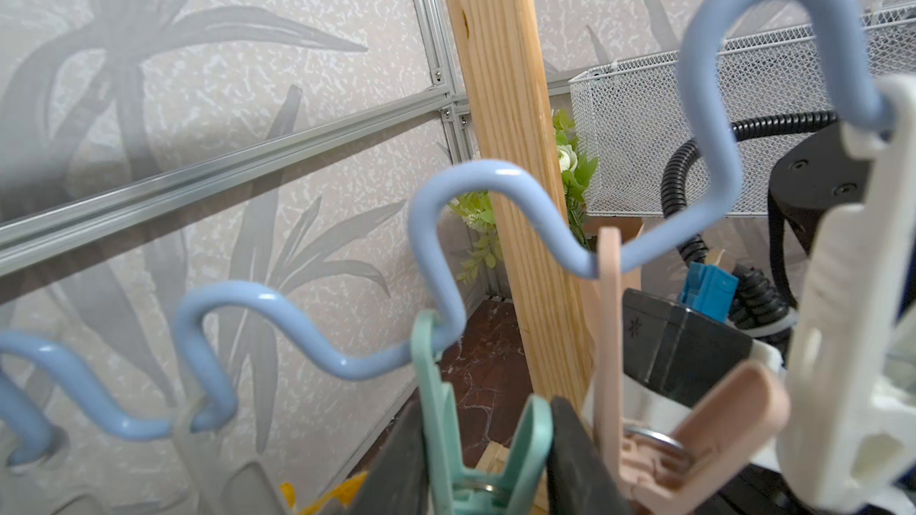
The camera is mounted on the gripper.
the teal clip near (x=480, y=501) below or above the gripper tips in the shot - below
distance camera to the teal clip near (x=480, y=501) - 7.8 cm
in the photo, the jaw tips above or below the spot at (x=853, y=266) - below
